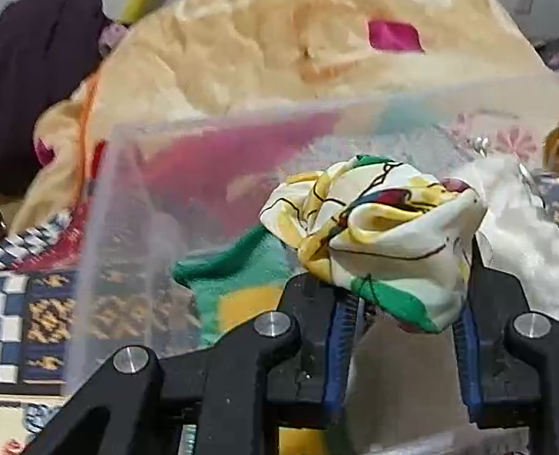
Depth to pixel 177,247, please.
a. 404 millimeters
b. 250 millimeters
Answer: b
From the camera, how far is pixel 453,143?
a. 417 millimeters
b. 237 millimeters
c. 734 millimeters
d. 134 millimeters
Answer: b
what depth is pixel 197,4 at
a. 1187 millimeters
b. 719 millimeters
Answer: b
